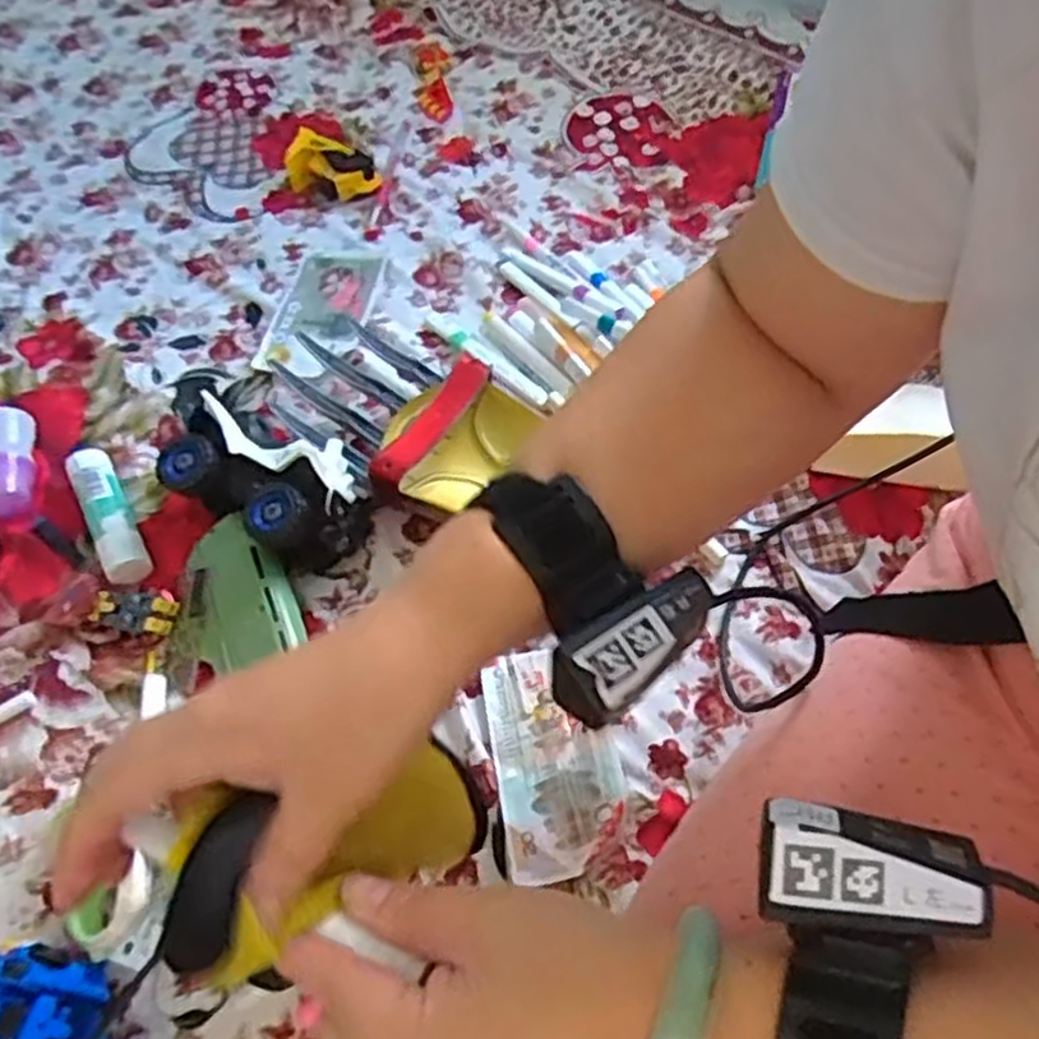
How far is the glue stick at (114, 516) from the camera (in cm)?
56.6
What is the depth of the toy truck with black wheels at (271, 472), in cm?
55.1
